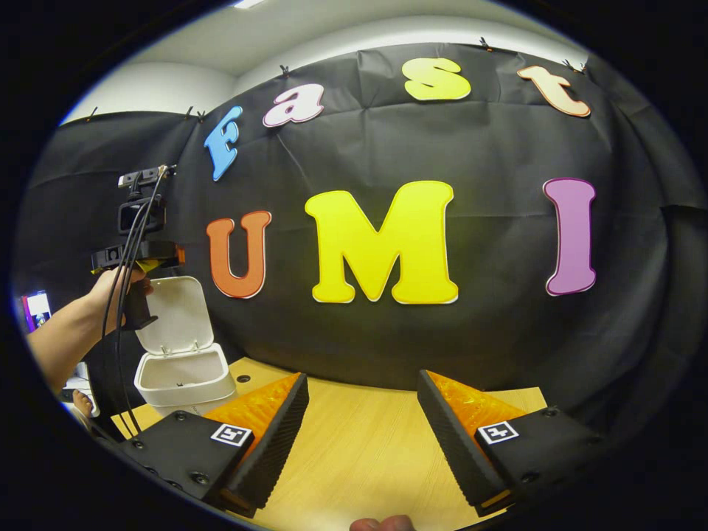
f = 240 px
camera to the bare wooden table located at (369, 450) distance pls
38.3 cm
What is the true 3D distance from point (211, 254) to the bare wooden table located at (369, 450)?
81.4 cm
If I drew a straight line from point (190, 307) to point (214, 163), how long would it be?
62.8 cm
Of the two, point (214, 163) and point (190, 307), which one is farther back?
point (214, 163)
